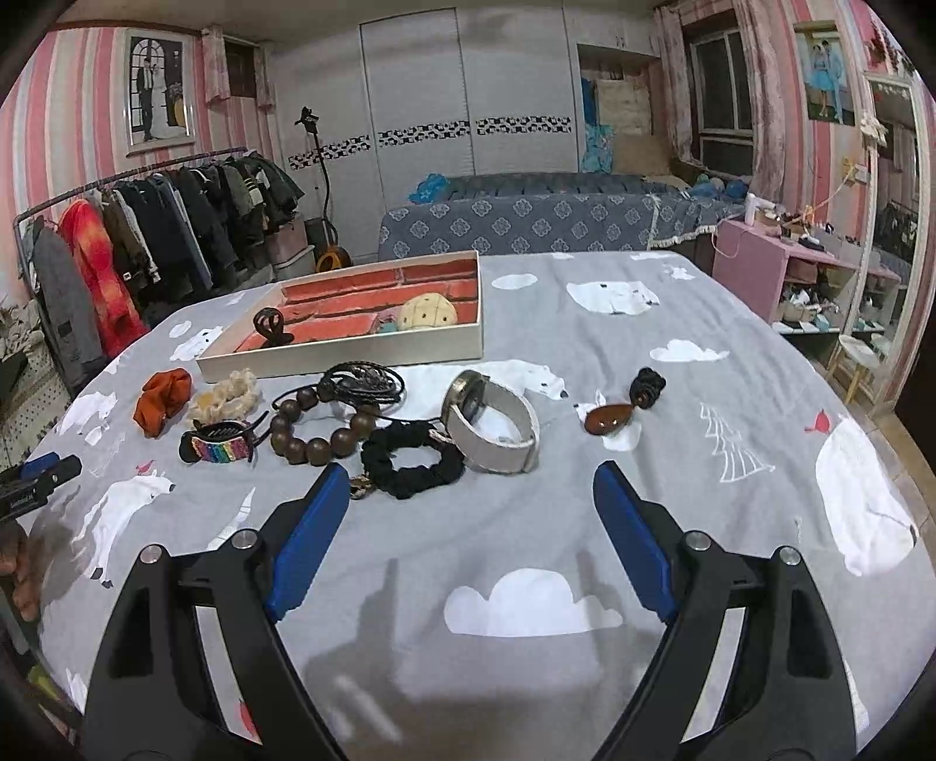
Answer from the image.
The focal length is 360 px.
Question: What is the position of the black scrunchie in inches, measured from the camera along the axes x right, y down, z forward?
Answer: [-1.5, 2.5, 8.1]

Question: Report x, y, z in inches for the brown drop bead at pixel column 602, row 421, relative to the camera, with axes x right, y down, z forward.
Answer: [3.6, 1.3, 9.1]

